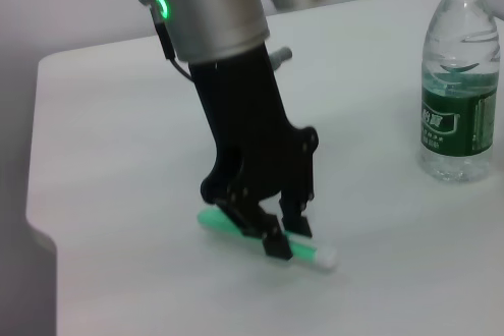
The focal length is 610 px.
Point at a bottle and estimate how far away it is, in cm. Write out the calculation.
Position in the image: (462, 46)
Opposite edges: (423, 64), (498, 71)
Apparent size = √((498 − 423)² + (71 − 64)²) = 75 px
Physical size ≈ 5.7 cm
Distance = focal length × physical size ÷ apparent size = 610 × 5.7 ÷ 75 = 46.4 cm
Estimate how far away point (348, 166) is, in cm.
54.7
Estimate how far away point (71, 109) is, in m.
0.678
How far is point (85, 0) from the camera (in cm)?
81.7
